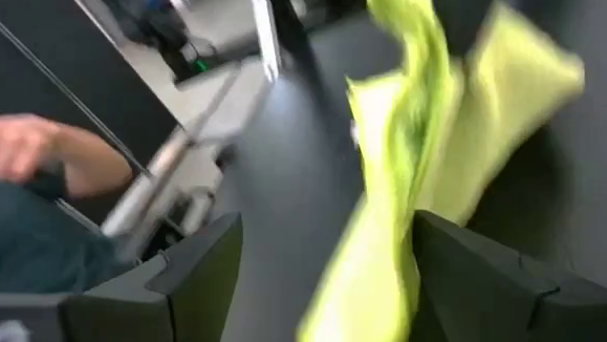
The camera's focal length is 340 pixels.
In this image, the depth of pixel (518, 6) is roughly 12.7 in.
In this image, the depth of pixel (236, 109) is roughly 94.9 in.
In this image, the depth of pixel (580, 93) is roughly 8.9 in.
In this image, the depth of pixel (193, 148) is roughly 91.7 in.
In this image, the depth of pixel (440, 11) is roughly 4.5 in.
